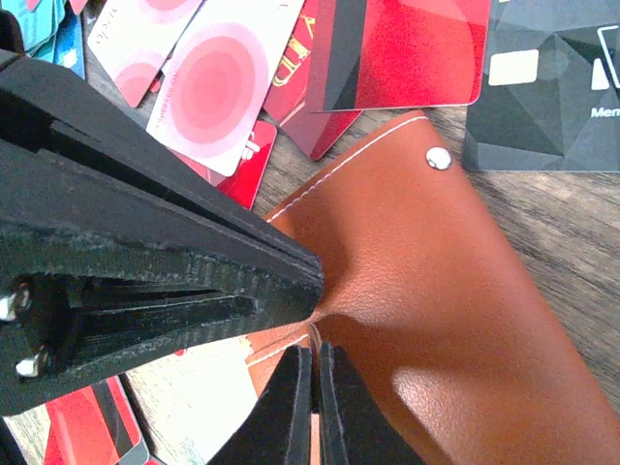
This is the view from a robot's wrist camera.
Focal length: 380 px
measured depth of point column 607, row 317: 8.6 cm
camera range to point column 491, row 256: 8.6 cm
point column 437, row 390 or point column 27, row 32 farther away: point column 27, row 32
farther target (point column 228, row 130, point column 575, row 443): point column 228, row 130
depth to point column 196, row 40: 15.3 cm
point-to-point distance point column 228, row 130–point column 196, row 40: 4.4 cm
